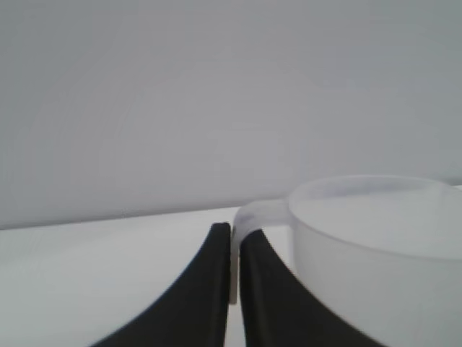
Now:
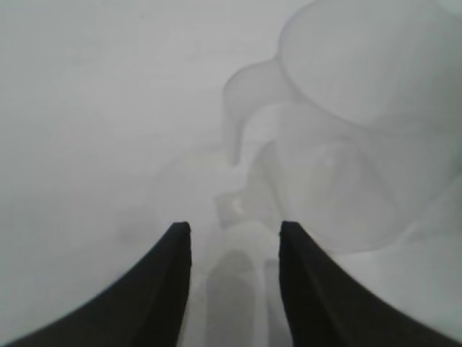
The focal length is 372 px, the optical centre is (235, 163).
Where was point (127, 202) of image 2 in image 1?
out of view
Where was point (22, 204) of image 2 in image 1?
out of view
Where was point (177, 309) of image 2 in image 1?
on the gripper
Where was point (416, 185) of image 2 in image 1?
out of view
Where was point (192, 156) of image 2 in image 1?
out of view
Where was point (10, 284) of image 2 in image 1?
out of view
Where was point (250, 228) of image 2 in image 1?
out of view
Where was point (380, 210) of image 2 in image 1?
out of view
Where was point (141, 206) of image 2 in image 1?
out of view
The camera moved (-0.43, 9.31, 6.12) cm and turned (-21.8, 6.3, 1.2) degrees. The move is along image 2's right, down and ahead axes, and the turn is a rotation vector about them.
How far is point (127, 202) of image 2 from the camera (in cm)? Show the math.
Match in image 1: out of view, so can't triangulate
Depth by eye ~ 16.9 cm
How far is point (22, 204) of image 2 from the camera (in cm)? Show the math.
Match in image 1: out of view, so can't triangulate
Depth by eye ~ 16.9 cm
